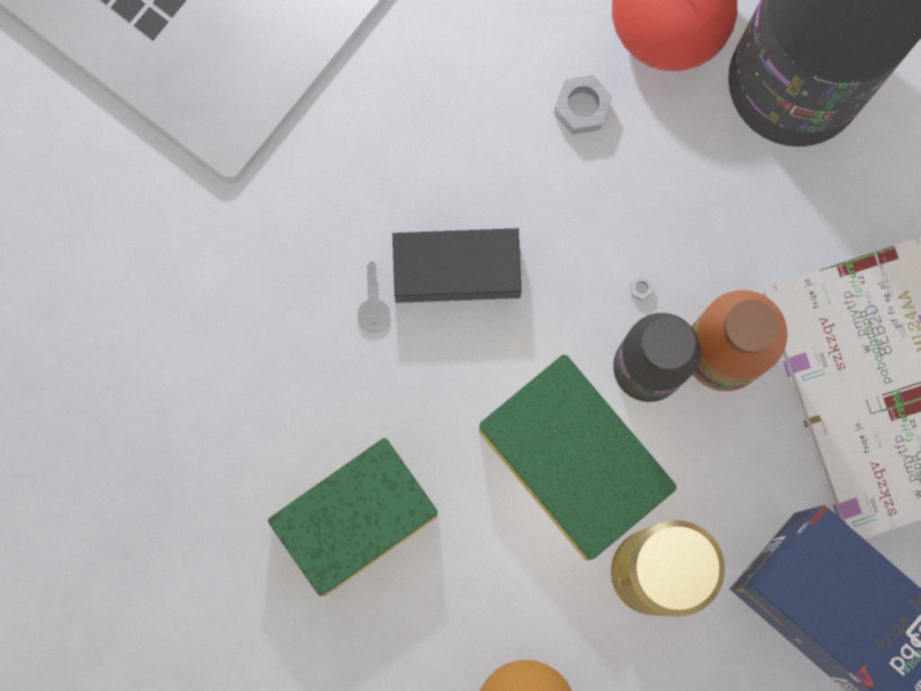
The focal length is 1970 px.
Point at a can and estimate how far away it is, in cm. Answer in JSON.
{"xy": [668, 569], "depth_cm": 108.0}
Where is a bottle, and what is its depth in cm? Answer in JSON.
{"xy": [657, 357], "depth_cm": 111.7}
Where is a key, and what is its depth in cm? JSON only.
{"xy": [373, 305], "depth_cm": 123.0}
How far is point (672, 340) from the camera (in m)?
1.118
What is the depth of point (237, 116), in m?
1.237
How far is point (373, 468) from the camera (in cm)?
118.6
